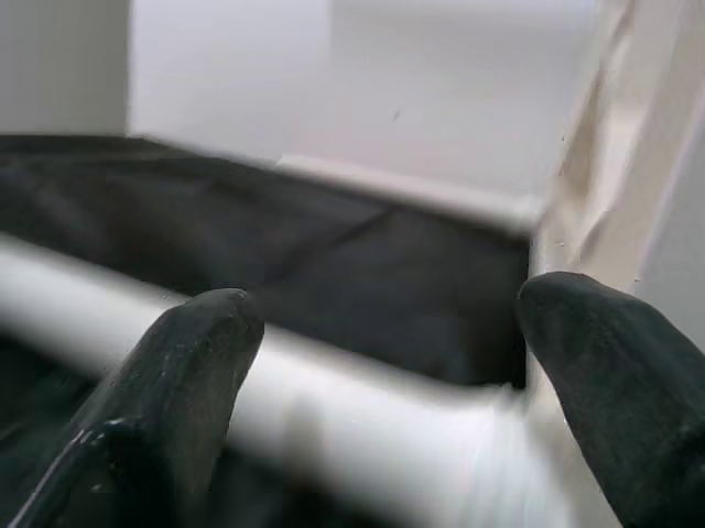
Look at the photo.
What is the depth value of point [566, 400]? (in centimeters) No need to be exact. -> 8 centimeters
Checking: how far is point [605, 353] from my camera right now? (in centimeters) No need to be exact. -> 7 centimeters
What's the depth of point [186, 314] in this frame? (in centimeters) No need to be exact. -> 8 centimeters
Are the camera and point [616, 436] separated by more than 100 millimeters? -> No
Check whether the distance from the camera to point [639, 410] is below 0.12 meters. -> Yes
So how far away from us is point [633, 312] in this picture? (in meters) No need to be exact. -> 0.07 meters
